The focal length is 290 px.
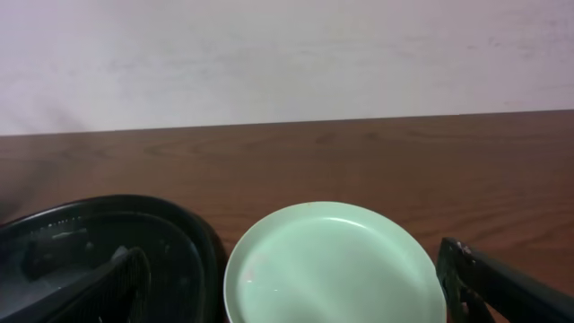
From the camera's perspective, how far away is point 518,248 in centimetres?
29.6

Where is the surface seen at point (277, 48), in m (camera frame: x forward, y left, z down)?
(0.553, 0.013, -0.212)

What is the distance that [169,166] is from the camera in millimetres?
508

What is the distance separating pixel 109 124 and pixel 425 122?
2.252ft

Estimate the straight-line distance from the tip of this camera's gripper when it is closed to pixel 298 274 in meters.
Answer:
0.202

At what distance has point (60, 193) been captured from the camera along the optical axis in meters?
0.460

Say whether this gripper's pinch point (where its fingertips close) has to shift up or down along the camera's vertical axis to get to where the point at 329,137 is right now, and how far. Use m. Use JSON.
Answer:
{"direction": "up", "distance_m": 0.078}

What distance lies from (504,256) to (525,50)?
1.440 feet

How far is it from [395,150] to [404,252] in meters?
0.243

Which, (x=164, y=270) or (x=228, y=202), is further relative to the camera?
(x=228, y=202)

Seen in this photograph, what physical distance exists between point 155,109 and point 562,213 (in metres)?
0.695

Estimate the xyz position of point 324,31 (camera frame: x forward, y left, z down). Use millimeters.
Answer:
(534, -73, -236)

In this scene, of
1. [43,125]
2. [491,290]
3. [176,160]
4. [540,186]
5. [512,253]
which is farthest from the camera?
[43,125]

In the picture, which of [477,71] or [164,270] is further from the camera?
[477,71]

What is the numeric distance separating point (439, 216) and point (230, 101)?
17.40 inches

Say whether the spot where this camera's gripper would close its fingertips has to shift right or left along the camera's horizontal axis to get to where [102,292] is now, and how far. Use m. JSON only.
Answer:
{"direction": "left", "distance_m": 0.046}

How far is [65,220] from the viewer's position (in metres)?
0.386

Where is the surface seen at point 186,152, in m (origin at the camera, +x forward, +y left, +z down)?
(0.547, 0.185, -0.016)

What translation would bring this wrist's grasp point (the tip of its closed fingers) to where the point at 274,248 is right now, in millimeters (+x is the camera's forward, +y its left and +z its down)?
(213, 10, 58)

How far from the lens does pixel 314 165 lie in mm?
472

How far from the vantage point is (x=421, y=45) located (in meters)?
0.534

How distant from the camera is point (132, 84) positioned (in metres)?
0.608

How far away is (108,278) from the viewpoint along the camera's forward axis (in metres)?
0.075

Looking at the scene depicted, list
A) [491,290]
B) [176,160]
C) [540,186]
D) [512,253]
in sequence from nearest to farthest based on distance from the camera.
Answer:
[491,290]
[512,253]
[540,186]
[176,160]

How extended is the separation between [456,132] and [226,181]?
42.3cm

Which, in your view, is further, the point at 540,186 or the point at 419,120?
the point at 419,120

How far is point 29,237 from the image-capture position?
1.197 ft
